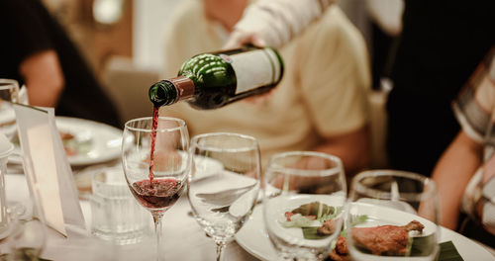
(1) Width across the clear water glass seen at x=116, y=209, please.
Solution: 0.07 meters, roughly.
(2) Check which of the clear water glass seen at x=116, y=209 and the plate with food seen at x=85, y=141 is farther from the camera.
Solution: It would be the plate with food.
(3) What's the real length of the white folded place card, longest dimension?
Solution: I make the white folded place card about 0.21 meters.
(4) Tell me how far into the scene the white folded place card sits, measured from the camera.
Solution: I'd estimate 1.12 meters.
